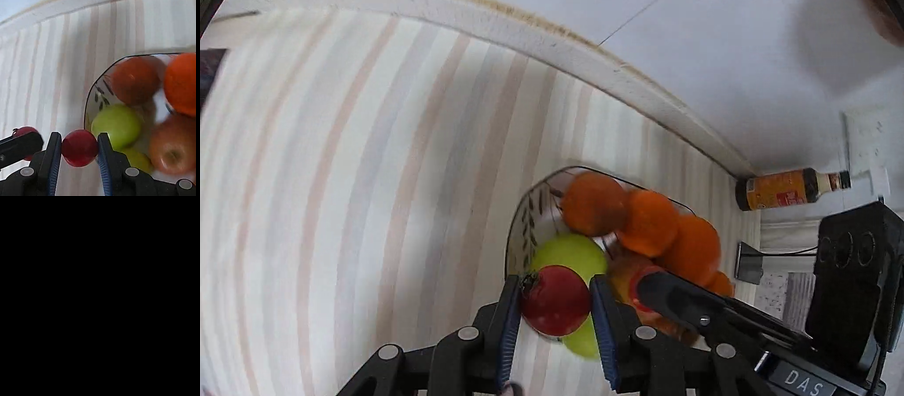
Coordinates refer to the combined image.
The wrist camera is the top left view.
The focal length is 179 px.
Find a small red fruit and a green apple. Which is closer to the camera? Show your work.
Small red fruit: pixel (80, 148), depth: about 11.3 cm
Green apple: pixel (116, 126), depth: about 18.0 cm
Depths: 11.3 < 18.0
Closer: small red fruit
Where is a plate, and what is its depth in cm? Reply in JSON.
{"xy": [94, 95], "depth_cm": 23.9}
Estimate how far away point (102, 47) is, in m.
0.27
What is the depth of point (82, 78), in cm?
28.6
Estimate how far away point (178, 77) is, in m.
0.15
